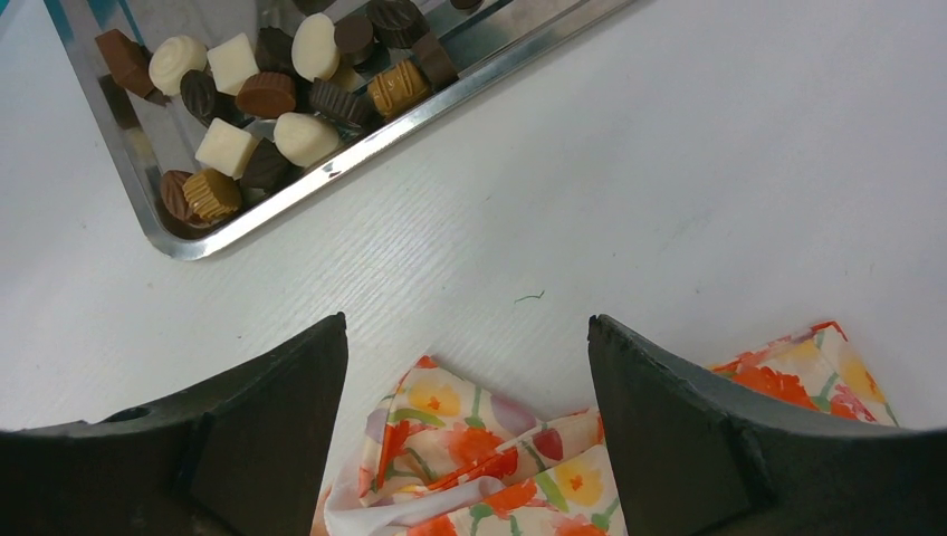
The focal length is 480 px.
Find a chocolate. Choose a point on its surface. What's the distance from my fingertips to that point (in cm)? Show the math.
Where the fingertips would meet: at (465, 324), depth ≈ 15.0 cm
Chocolate: at (268, 95), depth ≈ 27.1 cm
Ahead = object depth − fingertip depth = 27.1 − 15.0 = 12.1 cm
Right of the fingertips ≈ -11.3 cm
Down from the fingertips ≈ -11.5 cm
Straight-line distance = √(ahead² + right² + down²) = √(12.1² + (-11.3)² + (-11.5)²) = 20.2 cm
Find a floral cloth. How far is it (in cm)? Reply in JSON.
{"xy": [491, 447], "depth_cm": 24.0}
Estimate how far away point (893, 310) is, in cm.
22.7
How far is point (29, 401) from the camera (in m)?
0.306
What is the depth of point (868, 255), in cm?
23.1
